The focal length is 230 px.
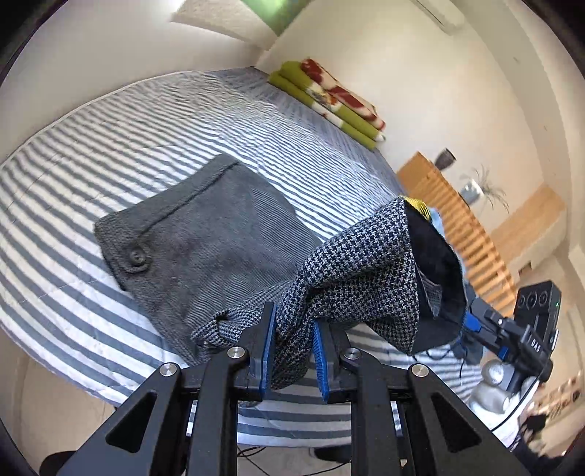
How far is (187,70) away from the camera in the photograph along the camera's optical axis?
59.2 centimetres

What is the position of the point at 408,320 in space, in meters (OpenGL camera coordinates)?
(0.057, -0.034, -0.096)

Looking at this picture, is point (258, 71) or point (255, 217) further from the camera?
point (258, 71)

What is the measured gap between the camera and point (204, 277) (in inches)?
9.05

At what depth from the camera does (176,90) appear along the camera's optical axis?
0.483m

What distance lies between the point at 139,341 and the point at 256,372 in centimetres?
17.0

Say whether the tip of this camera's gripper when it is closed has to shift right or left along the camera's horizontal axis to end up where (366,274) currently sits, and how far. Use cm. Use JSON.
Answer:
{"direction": "right", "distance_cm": 3.4}

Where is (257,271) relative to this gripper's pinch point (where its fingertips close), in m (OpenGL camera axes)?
(-0.043, 0.009, -0.144)

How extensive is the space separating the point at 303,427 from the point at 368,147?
67.52 inches

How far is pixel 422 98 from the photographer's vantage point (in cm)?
149.6

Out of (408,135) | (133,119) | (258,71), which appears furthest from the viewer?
(408,135)

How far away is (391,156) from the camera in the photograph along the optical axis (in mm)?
1981

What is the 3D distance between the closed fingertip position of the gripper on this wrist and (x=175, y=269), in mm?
149

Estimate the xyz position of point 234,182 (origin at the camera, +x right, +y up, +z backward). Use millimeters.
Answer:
(-90, 106, -337)

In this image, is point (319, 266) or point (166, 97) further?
point (166, 97)

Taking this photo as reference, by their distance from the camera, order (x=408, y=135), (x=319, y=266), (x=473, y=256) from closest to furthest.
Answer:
(x=319, y=266)
(x=473, y=256)
(x=408, y=135)

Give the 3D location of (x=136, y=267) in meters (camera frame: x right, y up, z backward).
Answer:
(-0.153, -0.017, -0.183)

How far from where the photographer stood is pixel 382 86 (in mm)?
1495

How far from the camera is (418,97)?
59.08 inches

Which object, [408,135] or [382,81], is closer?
[382,81]

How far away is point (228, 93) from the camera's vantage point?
2.164ft

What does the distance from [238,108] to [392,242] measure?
0.732 metres

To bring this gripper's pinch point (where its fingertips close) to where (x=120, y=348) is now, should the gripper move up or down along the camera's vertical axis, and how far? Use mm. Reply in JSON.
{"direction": "down", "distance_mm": 57}

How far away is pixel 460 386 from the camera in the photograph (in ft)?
1.454

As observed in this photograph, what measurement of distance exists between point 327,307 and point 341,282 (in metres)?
0.014

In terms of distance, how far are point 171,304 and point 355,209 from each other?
21.11 inches

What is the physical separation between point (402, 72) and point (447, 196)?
1298 millimetres
